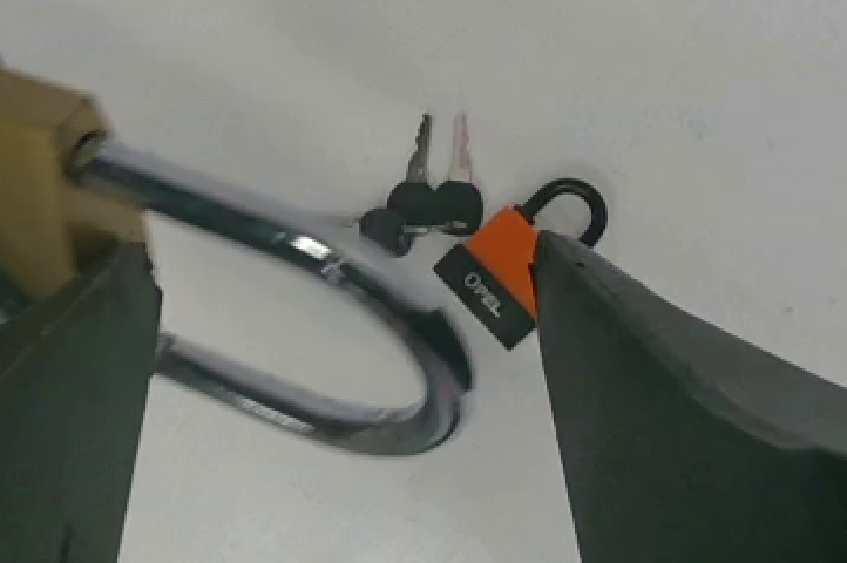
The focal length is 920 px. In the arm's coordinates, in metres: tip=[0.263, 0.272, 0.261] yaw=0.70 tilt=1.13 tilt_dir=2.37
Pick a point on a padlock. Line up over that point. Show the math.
Padlock: pixel (486, 270)
Where the gripper would land: (474, 324)
Offset right in the image: about 0.006 m
Offset up in the image: about 0.021 m
Image right, in the arm's axes = (cos(yaw), sin(yaw)) = (cos(0.70), sin(0.70)) = (0.765, 0.644)
Image up, in the arm's axes = (-sin(yaw), cos(yaw)) = (-0.644, 0.765)
Move = offset right * image right + offset up * image up = 0.006 * (0.765, 0.644) + 0.021 * (-0.644, 0.765) = (-0.009, 0.020) m
Goal = tip + move = (0.263, 0.272) + (-0.009, 0.020) = (0.254, 0.292) m
Length of the move = sqrt((-0.009)^2 + 0.020^2) = 0.022 m
Lined up already (within 0.02 m)? 0.022 >= 0.02, so no
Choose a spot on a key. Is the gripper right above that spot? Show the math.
Key: pixel (461, 205)
Where the gripper would land: (474, 324)
Offset right in the image: about -0.006 m
Offset up in the image: about 0.051 m
Image right, in the arm's axes = (cos(yaw), sin(yaw)) = (cos(0.70), sin(0.70)) = (0.765, 0.644)
Image up, in the arm's axes = (-sin(yaw), cos(yaw)) = (-0.644, 0.765)
Move = offset right * image right + offset up * image up = -0.006 * (0.765, 0.644) + 0.051 * (-0.644, 0.765) = (-0.037, 0.035) m
Goal = tip + move = (0.263, 0.272) + (-0.037, 0.035) = (0.226, 0.307) m
Length of the move = sqrt((-0.037)^2 + 0.035^2) = 0.051 m
Lined up (within 0.02 m)? 0.051 >= 0.02, so no
